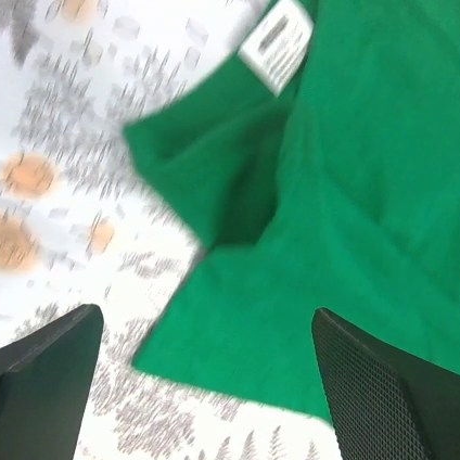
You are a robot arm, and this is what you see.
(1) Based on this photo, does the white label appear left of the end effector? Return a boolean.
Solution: false
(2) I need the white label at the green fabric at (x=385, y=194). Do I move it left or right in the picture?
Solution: right
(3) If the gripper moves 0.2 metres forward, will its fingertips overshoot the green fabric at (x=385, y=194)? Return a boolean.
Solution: true
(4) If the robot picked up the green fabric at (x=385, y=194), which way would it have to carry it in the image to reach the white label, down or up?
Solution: up
